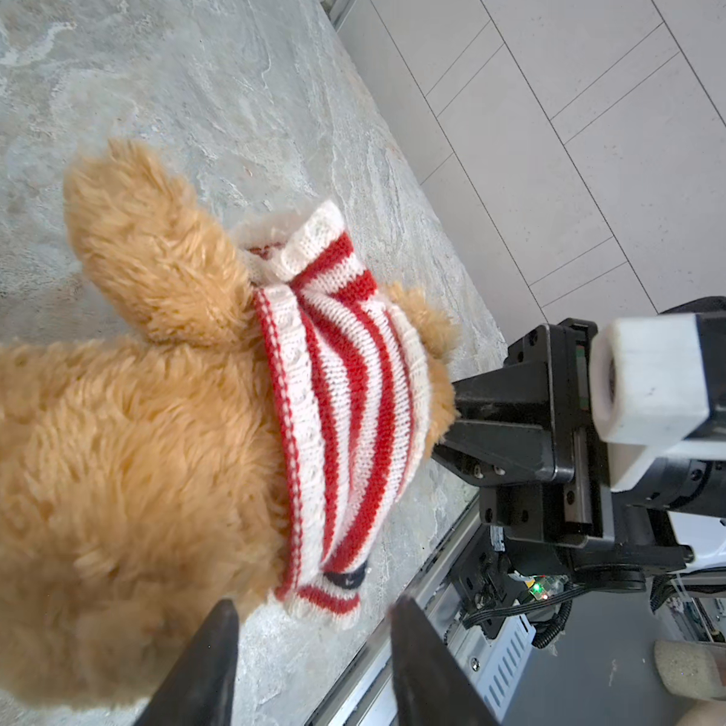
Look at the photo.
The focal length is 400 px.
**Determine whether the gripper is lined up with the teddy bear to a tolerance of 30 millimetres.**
no

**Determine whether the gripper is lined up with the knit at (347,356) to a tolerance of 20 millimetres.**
no

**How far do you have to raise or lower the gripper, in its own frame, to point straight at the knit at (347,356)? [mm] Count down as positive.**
-36

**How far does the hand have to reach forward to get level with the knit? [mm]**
61

